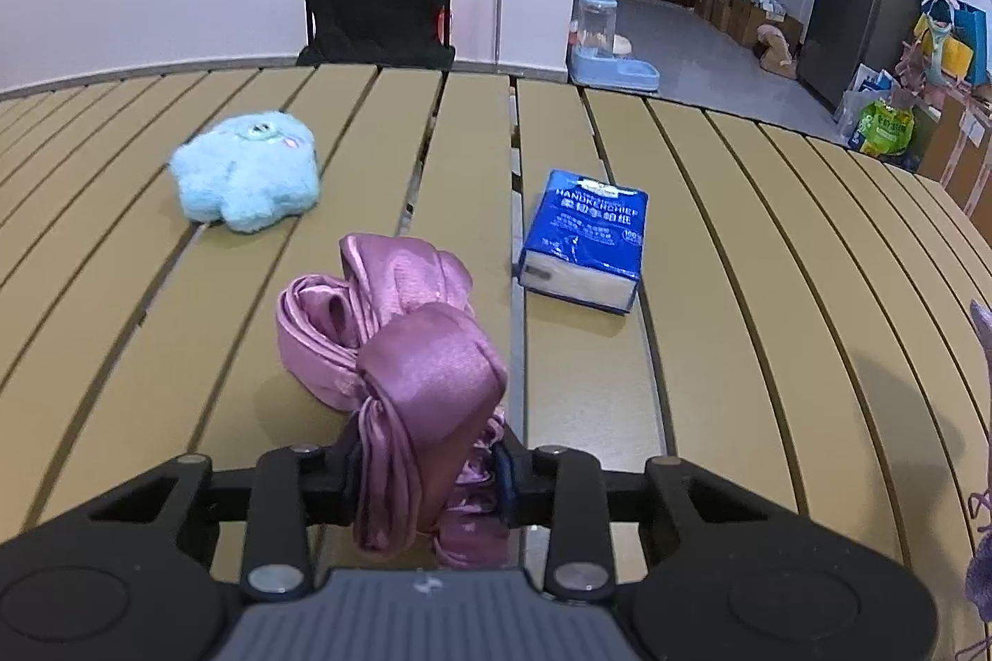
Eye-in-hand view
width of the blue tissue pack in scene (metres) ... 0.054
depth to the light-blue plush toy (metres) ... 0.268
larger camera distance the slatted tan counter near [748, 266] or the pink satin cloth ... slatted tan counter
lens-to-blue tissue pack distance (metres) ... 0.228
